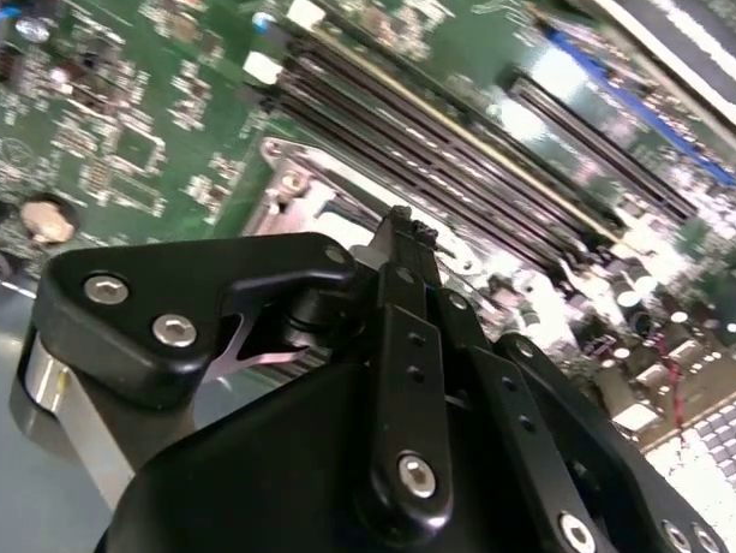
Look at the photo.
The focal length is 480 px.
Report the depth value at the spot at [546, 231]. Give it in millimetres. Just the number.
193
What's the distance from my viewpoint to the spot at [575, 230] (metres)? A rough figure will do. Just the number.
0.19
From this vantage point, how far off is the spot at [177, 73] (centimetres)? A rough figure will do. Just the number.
17
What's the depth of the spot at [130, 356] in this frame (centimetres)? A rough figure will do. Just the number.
7
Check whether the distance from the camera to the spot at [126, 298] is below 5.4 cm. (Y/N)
N
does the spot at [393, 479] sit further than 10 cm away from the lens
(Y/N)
N
